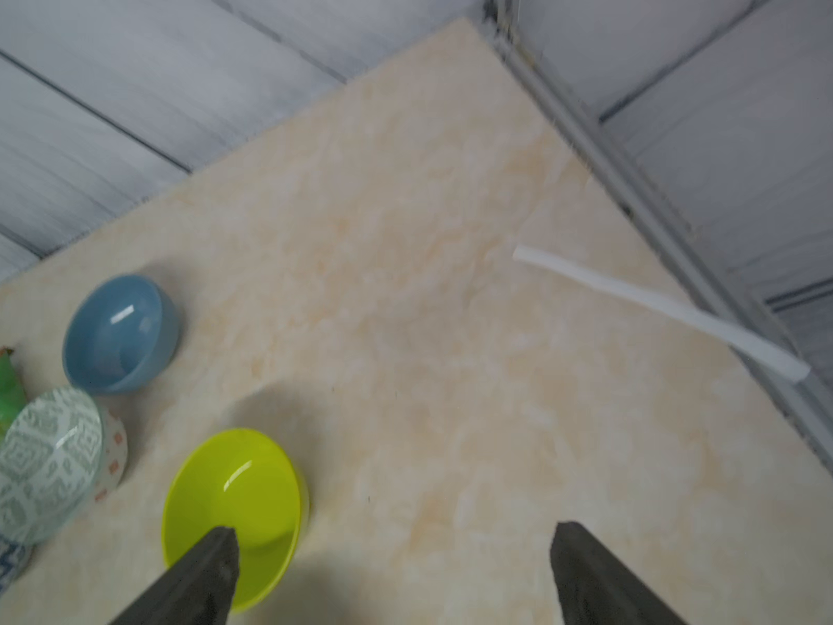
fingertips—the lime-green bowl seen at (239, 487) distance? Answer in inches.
approx 9.5 inches
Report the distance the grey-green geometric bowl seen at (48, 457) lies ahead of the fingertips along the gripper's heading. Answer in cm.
Still 17.9 centimeters.
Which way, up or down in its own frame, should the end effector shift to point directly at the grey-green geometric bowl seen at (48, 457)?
Move down.
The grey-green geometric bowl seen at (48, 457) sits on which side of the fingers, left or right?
The answer is left.
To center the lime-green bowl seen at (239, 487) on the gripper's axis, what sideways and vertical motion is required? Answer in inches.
It's 4.9 inches to the left and 5.9 inches down.
